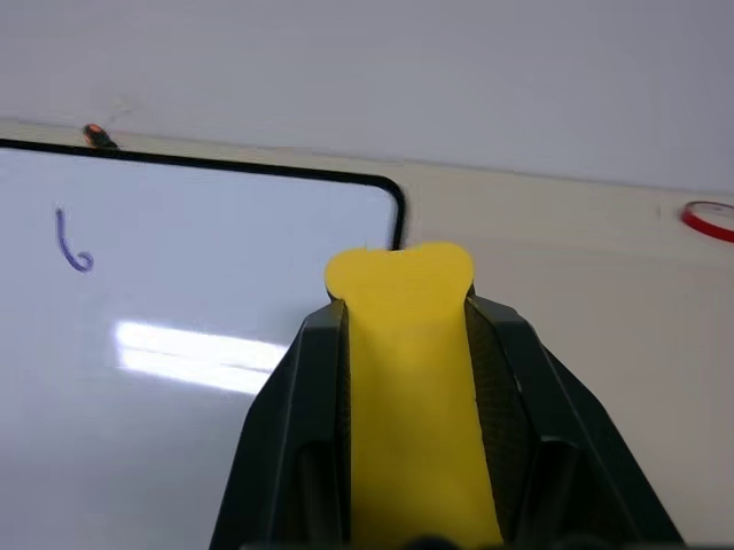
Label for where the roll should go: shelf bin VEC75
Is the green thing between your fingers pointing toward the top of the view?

The thing between my fingers is yellow, not green, and it does point toward the top.

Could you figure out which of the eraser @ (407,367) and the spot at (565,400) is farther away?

eraser @ (407,367)

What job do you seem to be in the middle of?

Wiping a pen mark off a whiteboard

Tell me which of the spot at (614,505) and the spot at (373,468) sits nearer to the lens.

spot at (614,505)

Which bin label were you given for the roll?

The roll should go in shelf bin VEC75.

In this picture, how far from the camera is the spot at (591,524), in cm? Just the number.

6.1

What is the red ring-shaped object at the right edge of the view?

A roll of tape

